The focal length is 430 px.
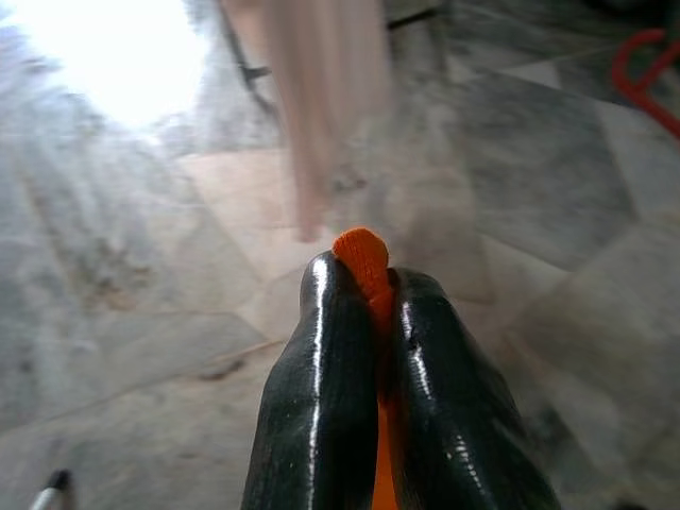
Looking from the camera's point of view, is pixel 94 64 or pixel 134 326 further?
pixel 94 64

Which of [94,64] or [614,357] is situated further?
[94,64]

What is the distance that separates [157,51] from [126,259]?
627 millimetres

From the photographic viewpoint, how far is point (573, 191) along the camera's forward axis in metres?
0.857

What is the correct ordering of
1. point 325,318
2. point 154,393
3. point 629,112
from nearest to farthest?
point 325,318
point 154,393
point 629,112

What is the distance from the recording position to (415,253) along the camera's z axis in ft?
2.673

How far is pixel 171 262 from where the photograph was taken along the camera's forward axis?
32.73 inches

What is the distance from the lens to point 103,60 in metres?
1.134

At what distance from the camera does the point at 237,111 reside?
3.290ft

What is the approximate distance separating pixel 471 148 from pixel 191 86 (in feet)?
2.271

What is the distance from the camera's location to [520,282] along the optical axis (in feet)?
2.629

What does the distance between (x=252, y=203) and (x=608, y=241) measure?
0.708 metres

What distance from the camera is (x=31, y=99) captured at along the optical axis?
3.541 ft

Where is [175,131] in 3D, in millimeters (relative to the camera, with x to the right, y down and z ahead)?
(-386, -284, 987)

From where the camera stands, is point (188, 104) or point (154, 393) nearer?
point (154, 393)

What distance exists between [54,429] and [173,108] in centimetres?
71.9

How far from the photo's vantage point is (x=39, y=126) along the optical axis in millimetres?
1027

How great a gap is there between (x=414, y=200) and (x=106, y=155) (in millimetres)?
699

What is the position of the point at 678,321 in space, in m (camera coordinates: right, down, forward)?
(0.631, 0.127, 0.794)

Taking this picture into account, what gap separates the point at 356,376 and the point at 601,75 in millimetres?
1180

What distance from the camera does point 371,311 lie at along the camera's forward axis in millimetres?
77

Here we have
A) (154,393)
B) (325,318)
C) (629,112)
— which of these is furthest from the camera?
(629,112)

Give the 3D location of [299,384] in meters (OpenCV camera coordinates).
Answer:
(-0.006, 0.019, 0.061)
